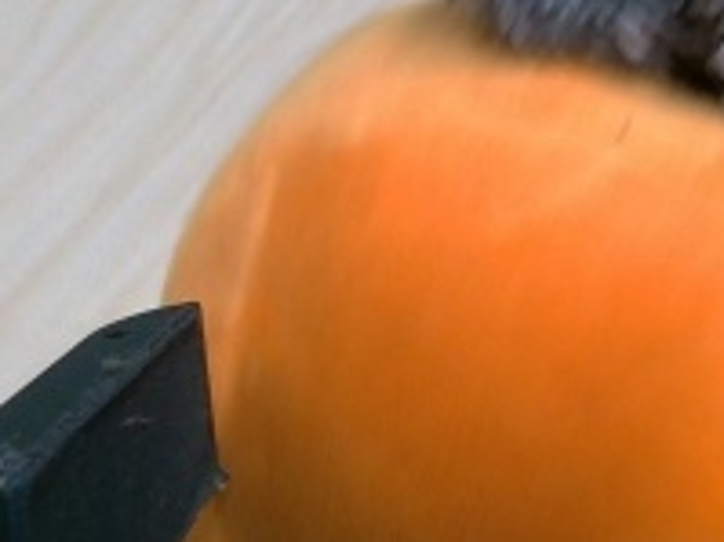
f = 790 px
Looking at this photo, what's the depth of the ball at pixel (547, 398)?
(A) 54 millimeters (B) 80 millimeters
B
Compared to pixel (165, 365), how much farther from the lens is pixel (271, 41)?
(A) 43 millimeters (B) 204 millimeters (C) 20 millimeters (D) 94 millimeters
B
i need the depth for pixel (543, 183)
(A) 93 millimeters (B) 57 millimeters (C) 35 millimeters (D) 21 millimeters
A
